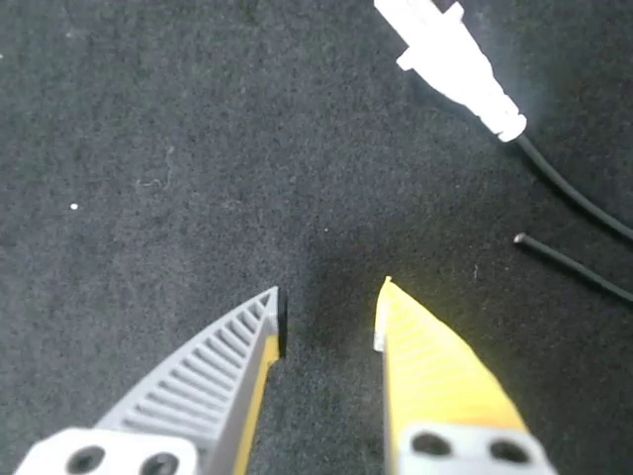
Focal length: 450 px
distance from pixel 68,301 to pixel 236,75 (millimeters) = 89
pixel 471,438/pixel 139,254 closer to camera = pixel 471,438
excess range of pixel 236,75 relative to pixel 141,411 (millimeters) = 50
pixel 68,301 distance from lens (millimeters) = 145
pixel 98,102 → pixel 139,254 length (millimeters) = 48
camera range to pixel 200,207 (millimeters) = 138
